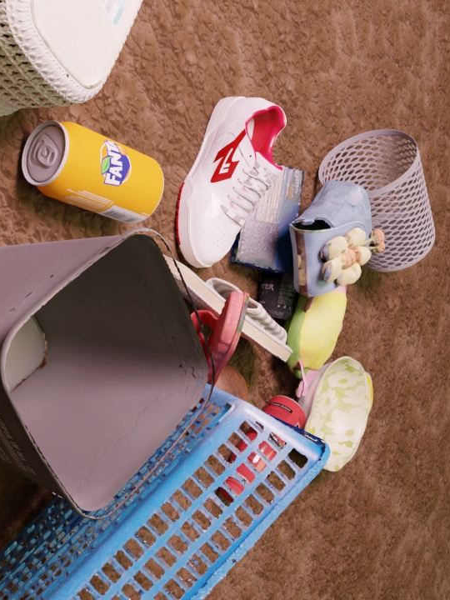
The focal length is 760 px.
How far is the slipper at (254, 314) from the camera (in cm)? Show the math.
Edge pixels: (165, 259), (292, 350)
Real size parallel to the image plane ≈ 20.2 cm
Size in the image = √((292 - 165)² + (350 - 259)²) = 156 px
Depth = focal length · real size / size in the image = 760 · 20.2 / 156 = 98.4 cm
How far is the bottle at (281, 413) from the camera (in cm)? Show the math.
Edge pixels: (299, 404), (217, 493)
Real size parallel to the image plane ≈ 17.8 cm
Size in the image = √((299 - 217)² + (493 - 404)²) = 121 px
Depth = focal length · real size / size in the image = 760 · 17.8 / 121 = 111.8 cm
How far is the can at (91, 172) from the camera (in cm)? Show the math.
Edge pixels: (23, 146), (161, 198)
Real size parallel to the image plane ≈ 15.6 cm
Size in the image = √((161 - 23)² + (198 - 146)²) = 147 px
Depth = focal length · real size / size in the image = 760 · 15.6 / 147 = 80.7 cm
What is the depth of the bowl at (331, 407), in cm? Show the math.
Edge pixels: (363, 367), (323, 467)
Real size parallel to the image plane ≈ 17.8 cm
Size in the image = √((363 - 323)² + (467 - 367)²) = 108 px
Depth = focal length · real size / size in the image = 760 · 17.8 / 108 = 125.3 cm
